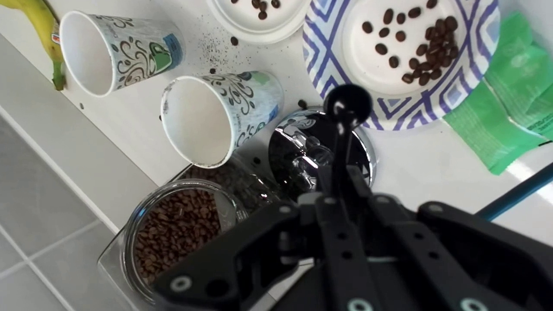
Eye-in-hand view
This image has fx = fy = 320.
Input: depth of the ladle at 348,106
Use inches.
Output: About 5.6 in.
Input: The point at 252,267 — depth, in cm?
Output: About 10.1 cm.
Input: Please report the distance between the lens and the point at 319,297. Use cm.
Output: About 8.1 cm.
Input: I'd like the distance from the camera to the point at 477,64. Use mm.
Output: About 229 mm.
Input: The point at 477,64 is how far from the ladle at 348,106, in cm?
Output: About 14.9 cm.
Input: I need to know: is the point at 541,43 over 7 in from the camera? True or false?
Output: True.
